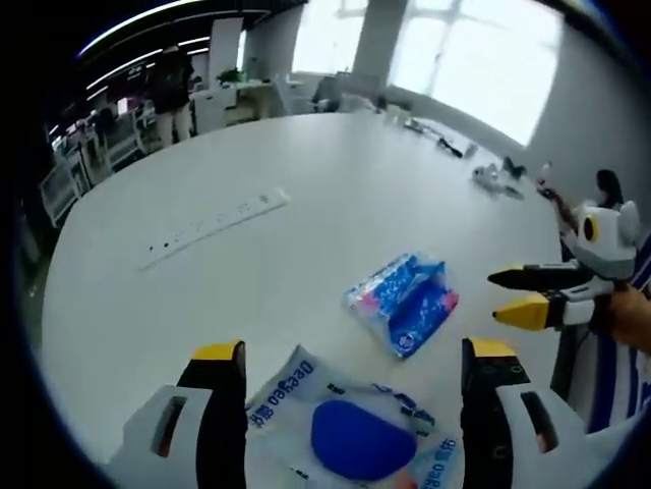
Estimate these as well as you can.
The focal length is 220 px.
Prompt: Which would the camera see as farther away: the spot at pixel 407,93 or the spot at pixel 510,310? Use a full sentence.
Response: Between the spot at pixel 510,310 and the spot at pixel 407,93, the one that lies farther from the camera is the spot at pixel 407,93.

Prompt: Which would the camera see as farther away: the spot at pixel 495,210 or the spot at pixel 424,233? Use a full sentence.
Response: Between the spot at pixel 424,233 and the spot at pixel 495,210, the one that lies farther from the camera is the spot at pixel 495,210.

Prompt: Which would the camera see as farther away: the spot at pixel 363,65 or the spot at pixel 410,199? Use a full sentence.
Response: Between the spot at pixel 410,199 and the spot at pixel 363,65, the one that lies farther from the camera is the spot at pixel 363,65.

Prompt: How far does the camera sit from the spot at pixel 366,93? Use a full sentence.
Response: From the look of it, the spot at pixel 366,93 is 190.8cm from the camera.

